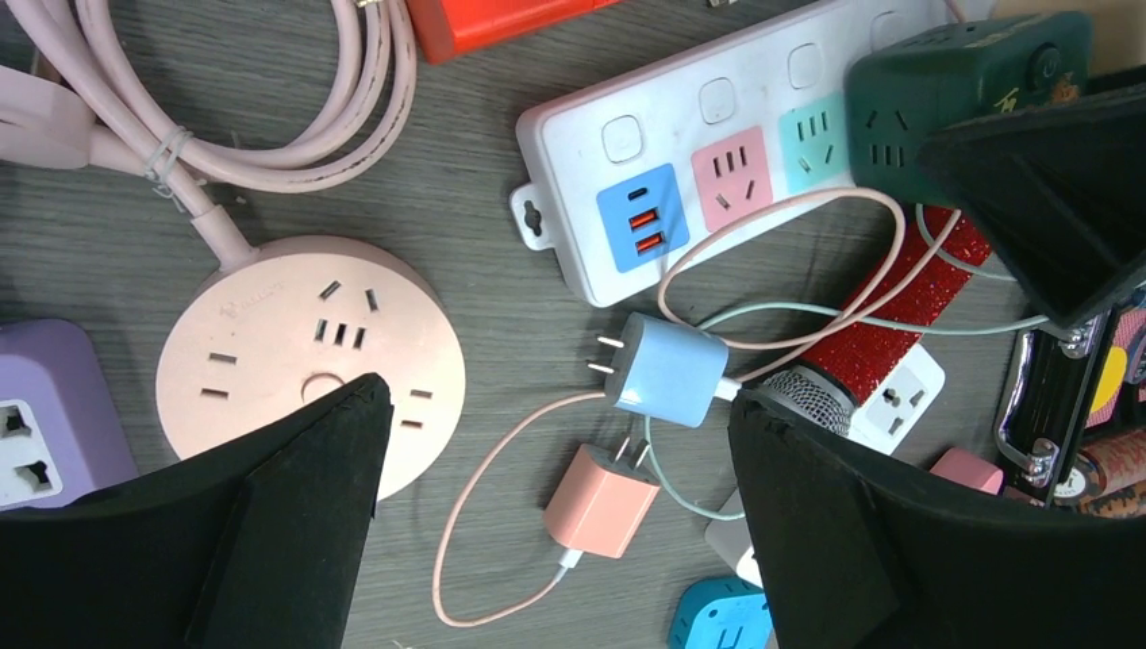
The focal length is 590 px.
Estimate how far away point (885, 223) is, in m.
0.31
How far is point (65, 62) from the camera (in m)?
0.16
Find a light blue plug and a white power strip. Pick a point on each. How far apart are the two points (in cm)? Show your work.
Light blue plug: pixel (670, 358), depth ≈ 25.3 cm
White power strip: pixel (706, 135), depth ≈ 22.4 cm
Gap across the image ≈ 8.8 cm
Depth gap = 25.3 - 22.4 = 2.9 cm
Total distance = sqrt(gap across the image^2 + depth gap^2) = sqrt(8.8^2 + 2.9^2) = 9.3 cm
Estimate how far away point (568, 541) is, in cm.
27.0
